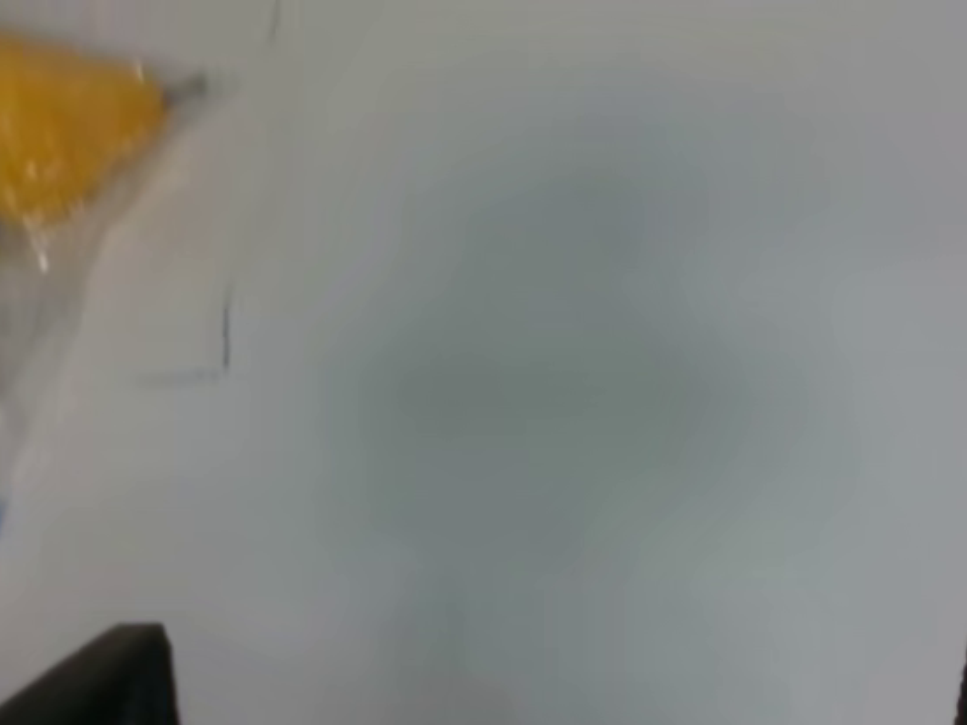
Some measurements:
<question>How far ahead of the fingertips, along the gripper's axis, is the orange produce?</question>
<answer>40.2 cm</answer>
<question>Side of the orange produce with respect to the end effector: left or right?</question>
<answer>left</answer>
